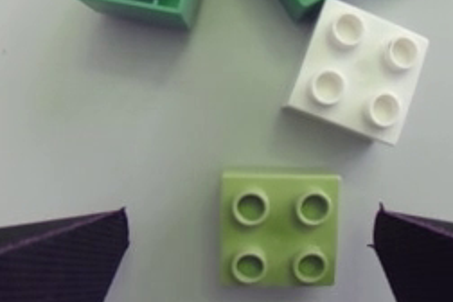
- depth of the small white brick at [356, 83]
(in meters)
= 0.104
- How wide is the small green brick at [279, 205] from the gripper's point of view? (in meters)
= 0.031
- How long would a straight line from the small white brick at [356, 83] to the small green brick at [279, 205] be? (in meters)
= 0.037
